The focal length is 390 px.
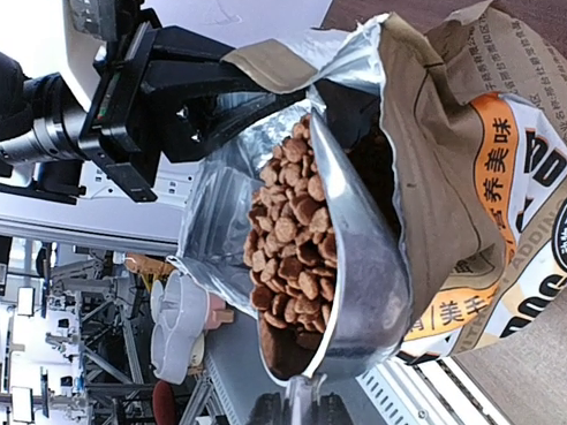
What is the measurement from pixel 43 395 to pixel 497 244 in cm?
378.8

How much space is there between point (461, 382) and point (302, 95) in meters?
0.35

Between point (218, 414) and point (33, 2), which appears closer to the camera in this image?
point (33, 2)

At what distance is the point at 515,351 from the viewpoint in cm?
31.7

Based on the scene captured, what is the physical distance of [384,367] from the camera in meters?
0.45

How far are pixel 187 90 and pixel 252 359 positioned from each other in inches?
24.24

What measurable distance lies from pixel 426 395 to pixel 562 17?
44.0cm

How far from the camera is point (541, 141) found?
148 millimetres

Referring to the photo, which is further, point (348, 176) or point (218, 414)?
point (218, 414)

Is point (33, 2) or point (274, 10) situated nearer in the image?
point (33, 2)

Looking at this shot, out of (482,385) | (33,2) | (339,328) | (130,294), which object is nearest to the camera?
(339,328)

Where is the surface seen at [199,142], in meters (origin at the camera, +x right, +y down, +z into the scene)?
(-0.046, -0.038, 0.208)

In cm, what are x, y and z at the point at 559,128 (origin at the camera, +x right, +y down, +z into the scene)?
(14.5, -4.4, 16.7)

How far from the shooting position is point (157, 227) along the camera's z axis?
0.83 m

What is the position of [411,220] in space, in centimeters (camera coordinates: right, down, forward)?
(3.9, 0.3, 11.4)

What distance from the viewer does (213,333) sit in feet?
2.77

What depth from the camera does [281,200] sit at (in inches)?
5.73

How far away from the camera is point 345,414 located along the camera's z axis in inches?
3.13

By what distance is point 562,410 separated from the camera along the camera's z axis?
262mm

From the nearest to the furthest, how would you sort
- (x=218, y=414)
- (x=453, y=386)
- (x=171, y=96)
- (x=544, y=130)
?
(x=544, y=130) → (x=171, y=96) → (x=453, y=386) → (x=218, y=414)

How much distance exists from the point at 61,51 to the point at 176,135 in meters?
0.08

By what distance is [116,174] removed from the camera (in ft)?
0.61

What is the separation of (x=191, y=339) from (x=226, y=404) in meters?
0.16
